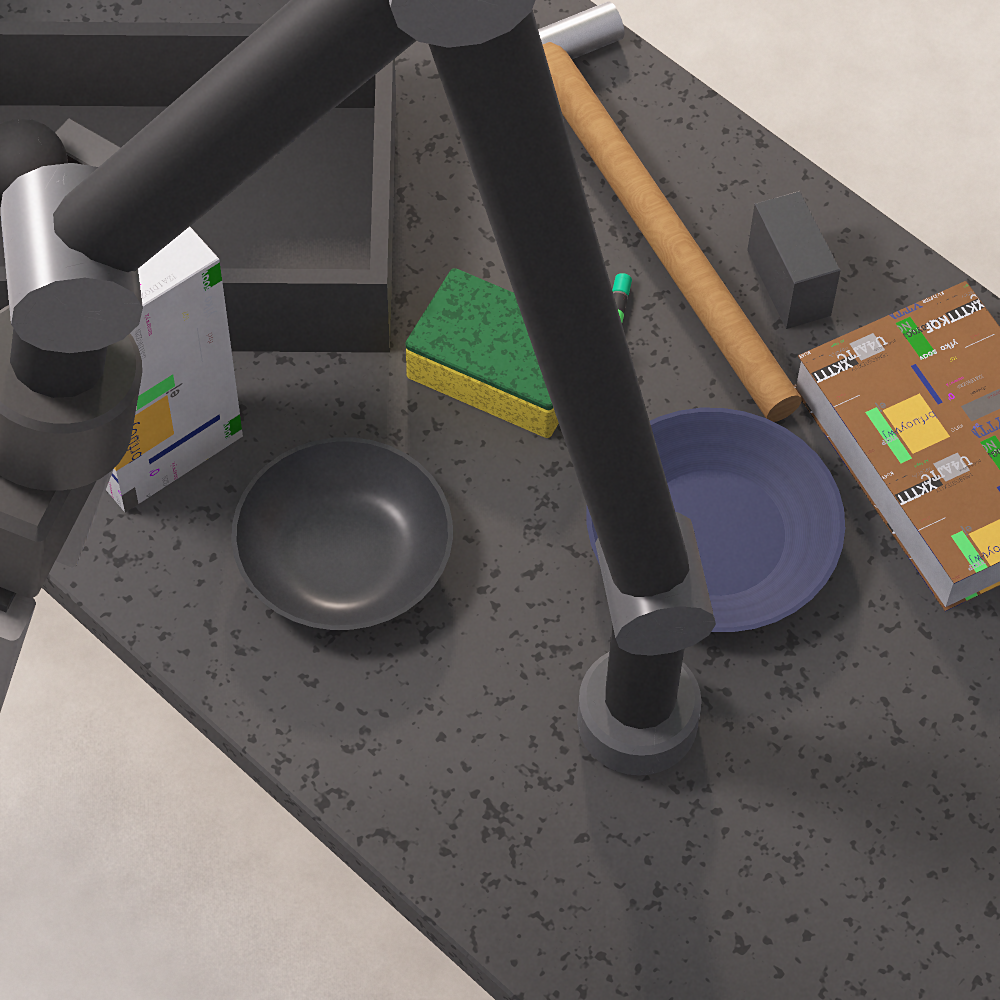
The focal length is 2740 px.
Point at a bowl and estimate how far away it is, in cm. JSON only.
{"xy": [342, 533], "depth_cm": 163.6}
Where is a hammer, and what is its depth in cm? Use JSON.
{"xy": [658, 209], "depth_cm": 173.2}
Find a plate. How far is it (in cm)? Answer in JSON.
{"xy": [750, 511], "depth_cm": 164.7}
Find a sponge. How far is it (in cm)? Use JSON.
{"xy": [480, 353], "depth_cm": 165.9}
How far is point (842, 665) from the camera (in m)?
1.60
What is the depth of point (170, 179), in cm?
105.4
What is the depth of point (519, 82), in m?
1.02
